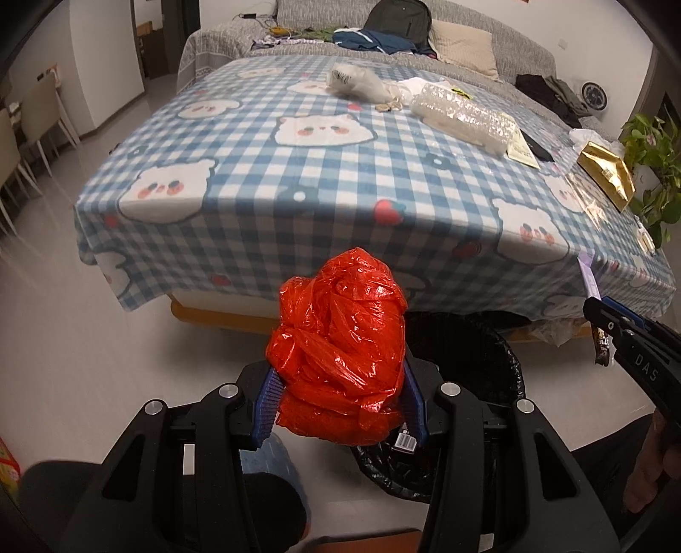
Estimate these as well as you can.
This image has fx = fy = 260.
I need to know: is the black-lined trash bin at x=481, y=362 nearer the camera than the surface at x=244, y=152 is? nope
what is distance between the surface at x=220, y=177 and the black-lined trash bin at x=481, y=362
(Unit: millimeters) 442mm
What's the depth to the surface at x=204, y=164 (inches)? 7.8in
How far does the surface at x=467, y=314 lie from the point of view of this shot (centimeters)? 36.3cm
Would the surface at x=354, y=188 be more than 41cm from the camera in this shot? nope
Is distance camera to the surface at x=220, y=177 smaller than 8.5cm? nope
